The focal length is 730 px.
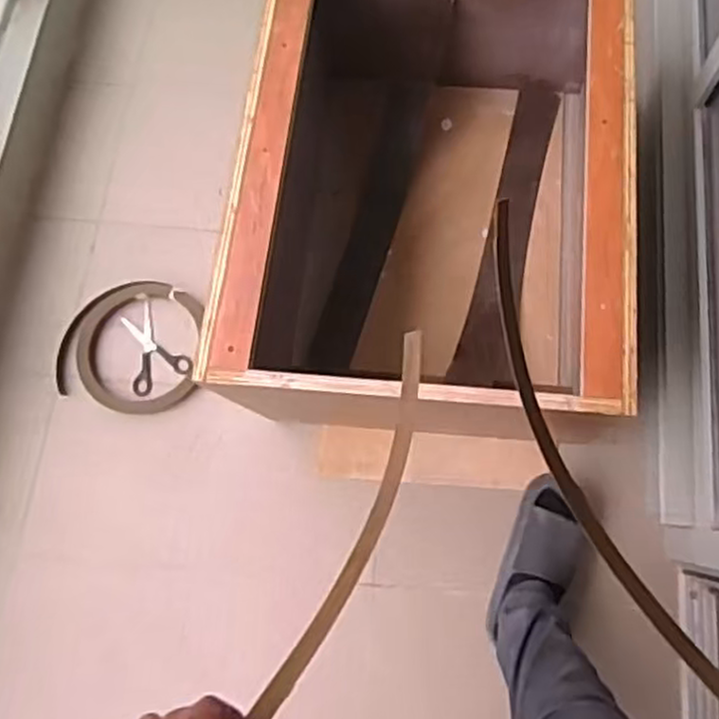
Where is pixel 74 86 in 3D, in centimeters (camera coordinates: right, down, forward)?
(-53.6, -52.2, 141.0)

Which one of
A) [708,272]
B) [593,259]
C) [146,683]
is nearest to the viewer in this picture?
[593,259]

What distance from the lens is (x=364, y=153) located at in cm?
128.2

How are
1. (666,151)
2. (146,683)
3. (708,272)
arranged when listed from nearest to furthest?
(708,272), (666,151), (146,683)

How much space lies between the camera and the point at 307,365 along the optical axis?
1327 millimetres

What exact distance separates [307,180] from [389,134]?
0.553ft

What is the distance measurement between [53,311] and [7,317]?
7.1 centimetres

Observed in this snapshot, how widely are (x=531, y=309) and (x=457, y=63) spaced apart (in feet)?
1.505

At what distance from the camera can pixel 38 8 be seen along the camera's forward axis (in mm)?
1399

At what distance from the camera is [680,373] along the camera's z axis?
1086 mm

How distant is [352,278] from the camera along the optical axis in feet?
4.365

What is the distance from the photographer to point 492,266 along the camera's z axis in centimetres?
132.8

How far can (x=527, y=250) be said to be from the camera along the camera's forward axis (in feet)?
4.284

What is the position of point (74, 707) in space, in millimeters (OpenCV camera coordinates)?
(-445, 546, 1328)

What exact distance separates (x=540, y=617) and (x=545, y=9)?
3.059 feet

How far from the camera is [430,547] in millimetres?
1255

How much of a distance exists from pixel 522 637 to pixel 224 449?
589 mm

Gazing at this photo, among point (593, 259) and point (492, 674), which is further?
point (492, 674)

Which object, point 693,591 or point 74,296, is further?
point 74,296

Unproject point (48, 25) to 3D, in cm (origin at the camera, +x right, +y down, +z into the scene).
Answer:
(-58.6, -63.9, 140.3)

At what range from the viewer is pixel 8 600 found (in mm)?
1342

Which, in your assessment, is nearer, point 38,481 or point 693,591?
point 693,591

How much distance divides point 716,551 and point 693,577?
178 mm
